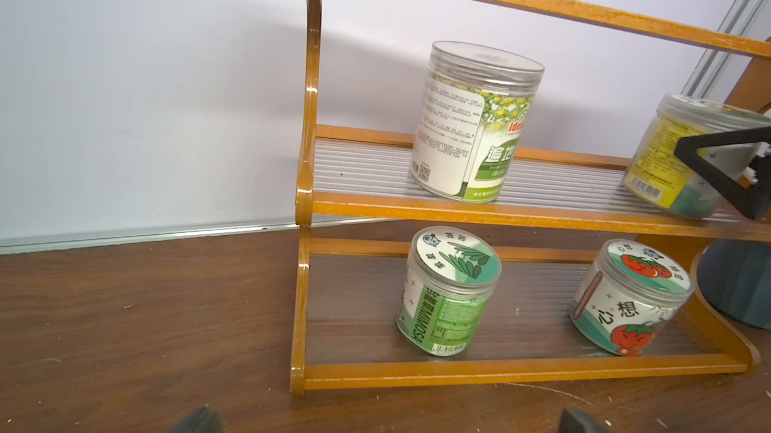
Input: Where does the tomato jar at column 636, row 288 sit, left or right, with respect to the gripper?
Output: right
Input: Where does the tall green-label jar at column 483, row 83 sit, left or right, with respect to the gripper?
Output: right
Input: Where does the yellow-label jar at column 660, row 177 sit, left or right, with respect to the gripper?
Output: right
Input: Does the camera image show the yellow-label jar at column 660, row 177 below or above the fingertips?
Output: above
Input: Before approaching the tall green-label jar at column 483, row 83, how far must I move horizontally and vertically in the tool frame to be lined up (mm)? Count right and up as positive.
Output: (68, 53)
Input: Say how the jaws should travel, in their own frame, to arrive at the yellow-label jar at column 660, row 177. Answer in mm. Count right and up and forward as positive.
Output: (259, -33, 247)
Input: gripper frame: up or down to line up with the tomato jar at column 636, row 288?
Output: down
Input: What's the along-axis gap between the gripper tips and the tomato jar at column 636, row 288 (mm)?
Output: 205
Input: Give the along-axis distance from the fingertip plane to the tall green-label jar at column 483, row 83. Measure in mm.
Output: 190
